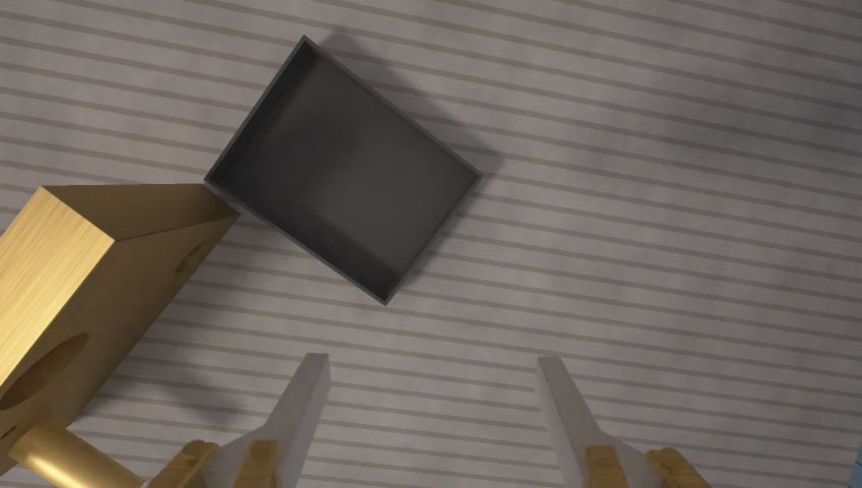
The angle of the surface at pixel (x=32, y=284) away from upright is 90°.
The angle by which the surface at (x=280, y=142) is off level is 0°.
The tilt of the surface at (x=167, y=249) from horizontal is 90°.
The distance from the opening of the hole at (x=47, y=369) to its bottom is 1.0 cm.
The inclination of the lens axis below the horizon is 81°.
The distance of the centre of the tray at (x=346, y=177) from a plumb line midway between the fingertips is 7.7 cm.
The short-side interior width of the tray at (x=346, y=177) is 10.4 cm.
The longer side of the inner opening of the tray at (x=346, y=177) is 13.6 cm.
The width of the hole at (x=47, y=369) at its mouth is 4.3 cm.
